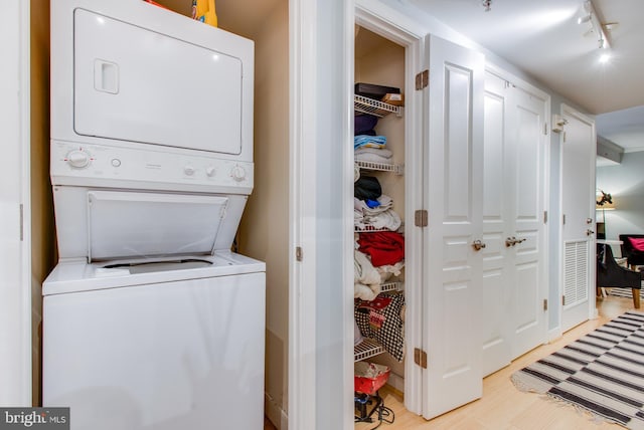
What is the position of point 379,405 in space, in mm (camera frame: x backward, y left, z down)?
(-1812, -338, 1115)

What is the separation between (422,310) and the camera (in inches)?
69.5

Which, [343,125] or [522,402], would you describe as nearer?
[343,125]

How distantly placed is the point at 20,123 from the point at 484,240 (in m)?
2.38

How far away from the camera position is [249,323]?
1.21m

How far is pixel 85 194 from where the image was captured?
1.10 m

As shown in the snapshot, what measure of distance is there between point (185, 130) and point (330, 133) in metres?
0.60

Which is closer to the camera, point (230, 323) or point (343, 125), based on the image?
point (230, 323)

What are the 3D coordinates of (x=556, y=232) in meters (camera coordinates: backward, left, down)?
(-2.92, -2.21, 0.17)

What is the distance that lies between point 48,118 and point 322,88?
111 cm

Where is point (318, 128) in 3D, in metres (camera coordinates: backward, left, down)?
(-1.34, 0.02, -0.38)

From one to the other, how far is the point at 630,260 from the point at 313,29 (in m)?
6.68

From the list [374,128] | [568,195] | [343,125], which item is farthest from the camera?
[568,195]

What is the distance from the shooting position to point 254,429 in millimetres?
1235

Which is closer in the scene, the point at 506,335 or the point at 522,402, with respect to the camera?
the point at 522,402

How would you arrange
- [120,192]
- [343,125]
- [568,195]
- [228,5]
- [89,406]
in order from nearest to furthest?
[89,406], [120,192], [343,125], [228,5], [568,195]

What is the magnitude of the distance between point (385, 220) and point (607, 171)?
781cm

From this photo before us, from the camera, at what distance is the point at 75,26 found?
101cm

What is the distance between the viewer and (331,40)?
4.55 ft

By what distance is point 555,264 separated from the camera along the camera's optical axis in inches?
115

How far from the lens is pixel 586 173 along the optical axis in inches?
132

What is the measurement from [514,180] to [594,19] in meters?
1.08

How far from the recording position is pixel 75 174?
3.39 feet
